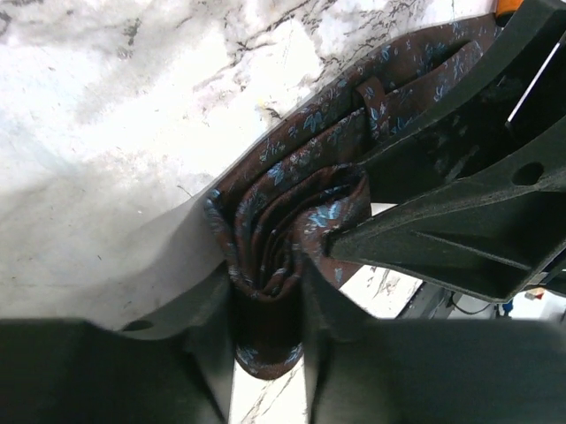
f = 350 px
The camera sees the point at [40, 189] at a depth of 96 millimetres.
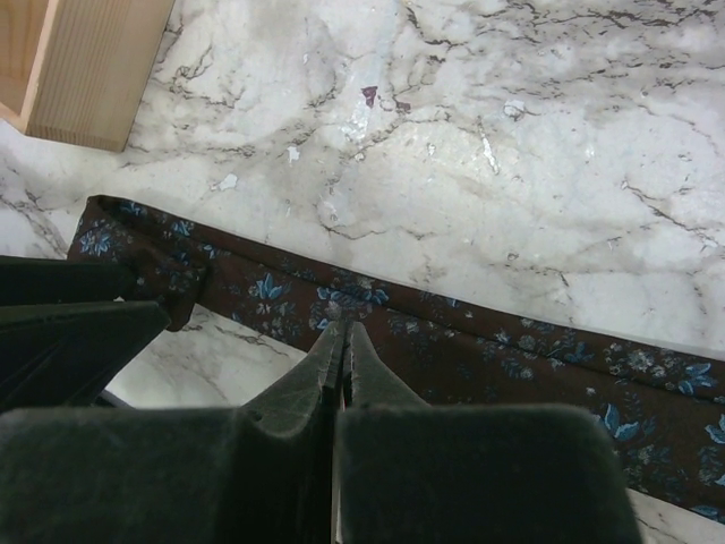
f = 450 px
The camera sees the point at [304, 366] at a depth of 104 millimetres.
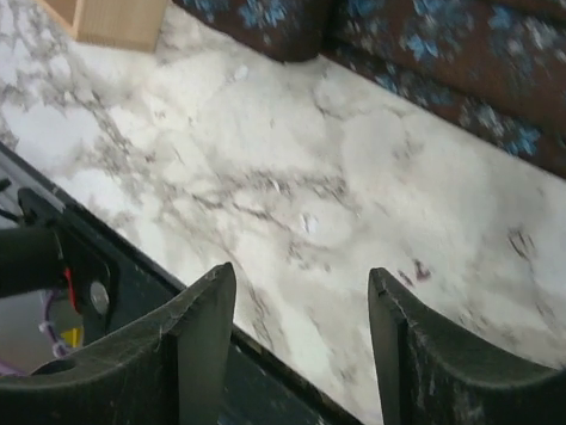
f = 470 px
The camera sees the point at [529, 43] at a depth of 151 millimetres.
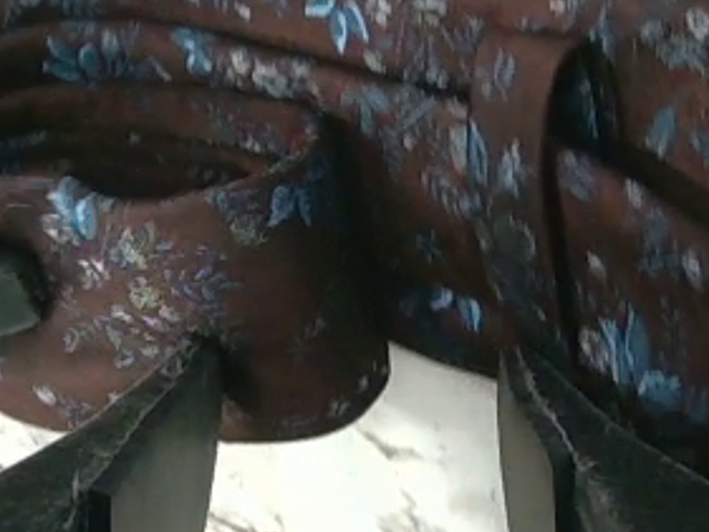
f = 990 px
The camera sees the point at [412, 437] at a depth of 177 millimetres.
